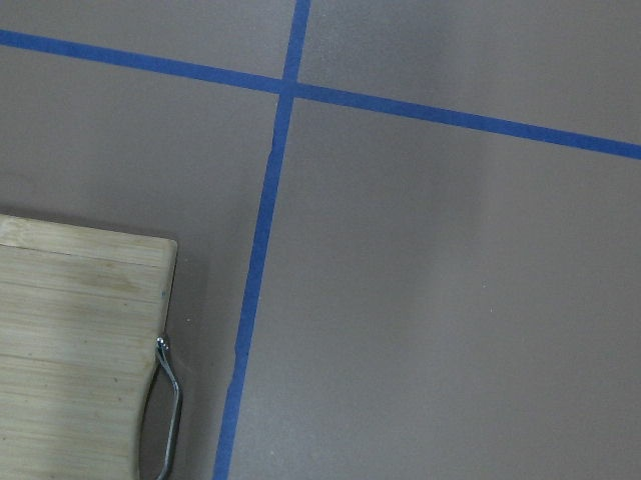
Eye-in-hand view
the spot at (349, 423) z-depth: 31.8 cm.
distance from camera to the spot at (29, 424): 28.8 cm.
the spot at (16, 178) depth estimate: 31.1 cm.
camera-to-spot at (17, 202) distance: 31.0 cm.
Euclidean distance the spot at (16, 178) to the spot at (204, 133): 12.9 cm.
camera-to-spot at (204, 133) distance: 32.0 cm.
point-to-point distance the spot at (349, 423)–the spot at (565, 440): 15.5 cm.
